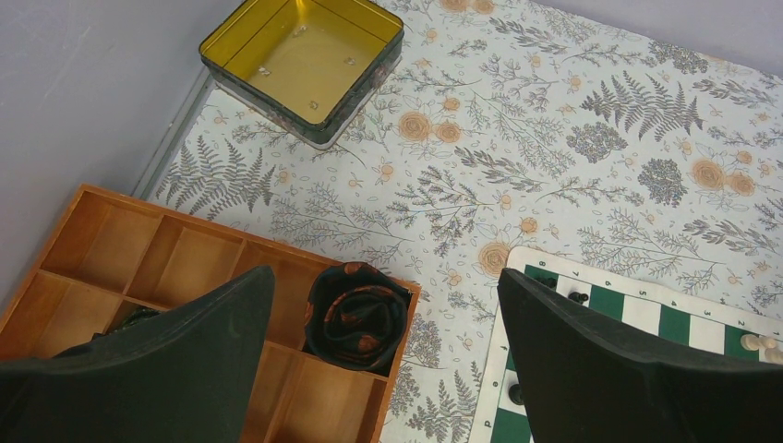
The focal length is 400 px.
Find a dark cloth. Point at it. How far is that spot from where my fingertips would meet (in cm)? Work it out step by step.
Where the fingertips would meet: pixel (387, 276), depth ≈ 14.9 cm
Dark cloth: pixel (357, 302), depth ≈ 35.5 cm
Ahead = object depth - fingertip depth = 35.5 - 14.9 = 20.6 cm
Right of the fingertips ≈ -3.0 cm
Down from the fingertips ≈ 4.9 cm
Total distance = √(ahead² + right² + down²) = √(20.6² + (-3.0)² + 4.9²) = 21.4 cm
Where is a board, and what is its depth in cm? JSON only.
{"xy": [680, 317], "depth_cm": 41.9}
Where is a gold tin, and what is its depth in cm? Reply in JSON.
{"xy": [300, 55], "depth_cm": 49.2}
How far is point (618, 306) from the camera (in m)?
0.42
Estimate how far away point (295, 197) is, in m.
0.44
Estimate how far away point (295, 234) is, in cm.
42.7
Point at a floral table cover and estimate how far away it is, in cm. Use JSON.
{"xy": [553, 134], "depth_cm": 47.8}
